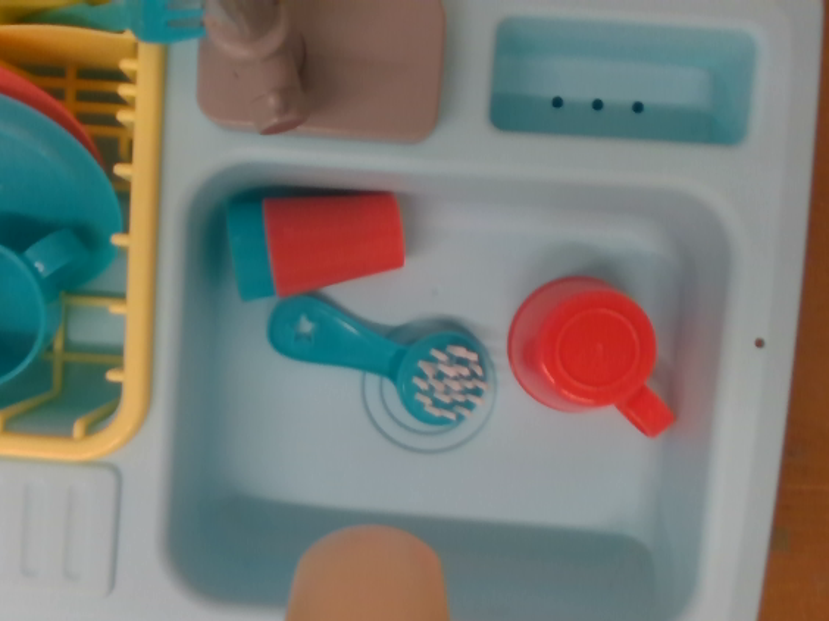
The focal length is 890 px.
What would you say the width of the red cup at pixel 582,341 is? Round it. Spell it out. Six centimetres
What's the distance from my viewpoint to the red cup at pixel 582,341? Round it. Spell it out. Thirty-five centimetres
